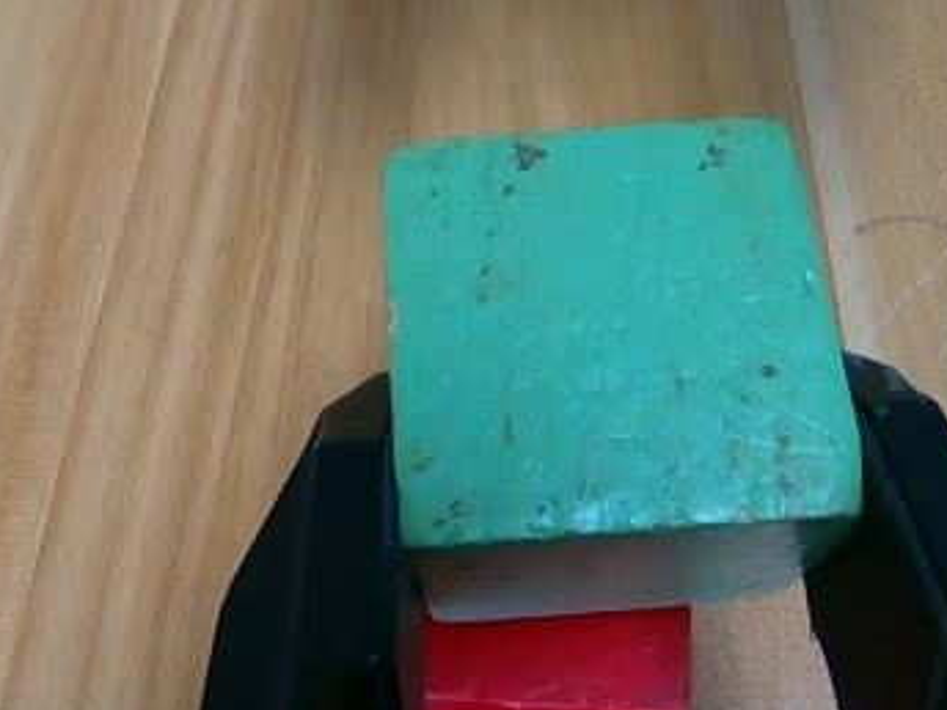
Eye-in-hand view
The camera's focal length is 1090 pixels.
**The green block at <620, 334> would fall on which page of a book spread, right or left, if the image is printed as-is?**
right

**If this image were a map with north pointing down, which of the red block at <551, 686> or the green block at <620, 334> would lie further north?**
the red block

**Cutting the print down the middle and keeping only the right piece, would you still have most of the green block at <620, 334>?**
yes

